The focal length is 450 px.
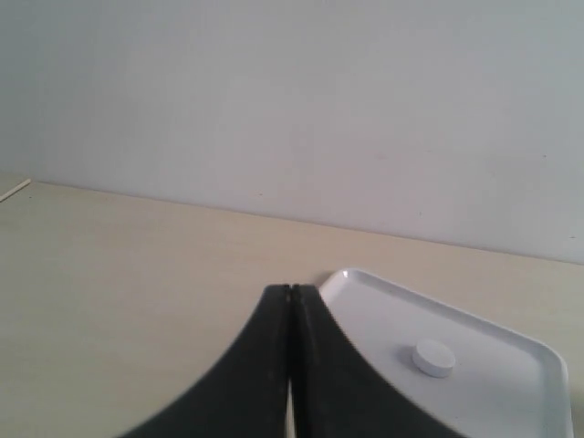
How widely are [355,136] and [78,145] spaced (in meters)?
0.41

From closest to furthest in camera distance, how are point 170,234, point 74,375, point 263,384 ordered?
point 263,384, point 74,375, point 170,234

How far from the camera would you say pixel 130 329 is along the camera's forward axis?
0.43 meters

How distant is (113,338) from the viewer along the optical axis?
41.7 cm

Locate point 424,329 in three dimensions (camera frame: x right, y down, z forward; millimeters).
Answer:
(150, 146, 505)

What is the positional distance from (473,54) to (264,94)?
28.4cm

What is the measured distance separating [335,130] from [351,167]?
6.5 cm

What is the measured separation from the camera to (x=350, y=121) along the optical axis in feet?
2.13

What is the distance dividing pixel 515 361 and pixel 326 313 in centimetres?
46.3

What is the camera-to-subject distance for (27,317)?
0.43 metres

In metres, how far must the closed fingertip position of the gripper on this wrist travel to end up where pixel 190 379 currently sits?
0.31

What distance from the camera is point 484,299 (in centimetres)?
58.5

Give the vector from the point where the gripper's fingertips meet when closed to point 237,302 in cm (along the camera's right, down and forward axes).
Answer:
(-6.0, 8.3, 37.7)

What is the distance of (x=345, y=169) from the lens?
68.5cm

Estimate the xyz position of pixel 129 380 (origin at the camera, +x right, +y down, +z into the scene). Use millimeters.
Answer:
(-133, 151, 376)

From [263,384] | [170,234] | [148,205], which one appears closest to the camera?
[263,384]

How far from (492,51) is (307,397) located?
63.0cm

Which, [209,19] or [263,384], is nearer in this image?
[263,384]

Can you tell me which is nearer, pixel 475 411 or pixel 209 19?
pixel 475 411

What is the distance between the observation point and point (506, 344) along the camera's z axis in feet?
1.65

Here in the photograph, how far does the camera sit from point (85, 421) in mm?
337

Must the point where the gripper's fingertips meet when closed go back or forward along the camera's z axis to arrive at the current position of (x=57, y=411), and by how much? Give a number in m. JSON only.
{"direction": "forward", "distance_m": 0.221}

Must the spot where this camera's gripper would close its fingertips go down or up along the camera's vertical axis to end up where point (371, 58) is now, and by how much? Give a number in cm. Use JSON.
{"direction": "up", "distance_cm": 22.0}

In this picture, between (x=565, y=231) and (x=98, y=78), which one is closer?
(x=98, y=78)

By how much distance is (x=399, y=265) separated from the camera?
2.087ft

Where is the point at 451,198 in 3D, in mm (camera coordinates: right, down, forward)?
(250, 0, 700)

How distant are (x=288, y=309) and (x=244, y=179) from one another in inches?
23.65
